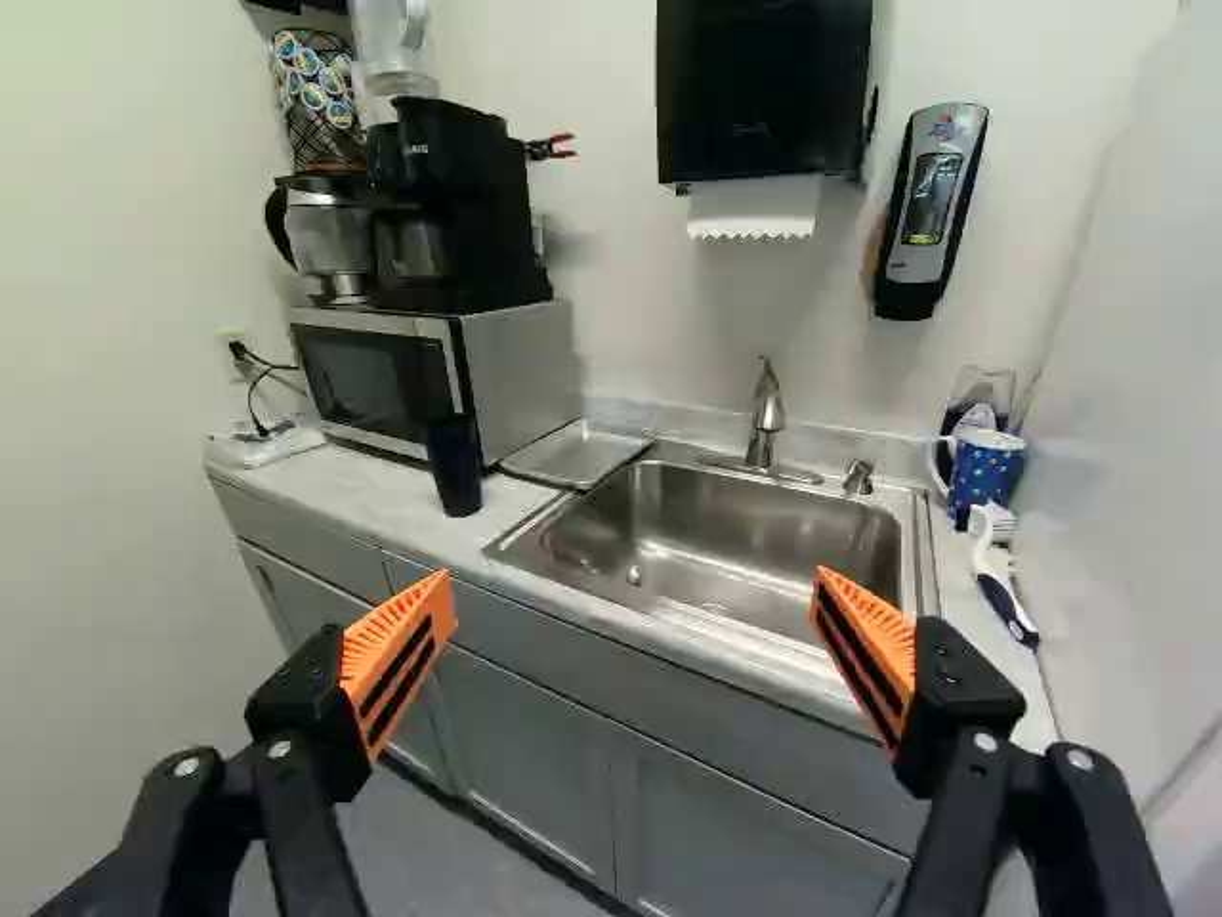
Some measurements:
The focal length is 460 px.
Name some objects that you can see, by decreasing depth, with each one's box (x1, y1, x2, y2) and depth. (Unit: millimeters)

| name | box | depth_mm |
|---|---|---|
| stainless steel sink | [487, 443, 932, 650] | 1045 |
| silver metal tray | [500, 420, 655, 491] | 1043 |
| silver microwave | [288, 300, 580, 466] | 921 |
| black coffee maker | [267, 96, 554, 315] | 890 |
| metal faucet | [743, 357, 787, 470] | 888 |
| black cup | [426, 415, 483, 518] | 768 |
| blue patterned mug | [934, 428, 1027, 520] | 703 |
| white dish brush | [968, 502, 1041, 650] | 685 |
| black paper towel dispenser | [657, 0, 873, 183] | 620 |

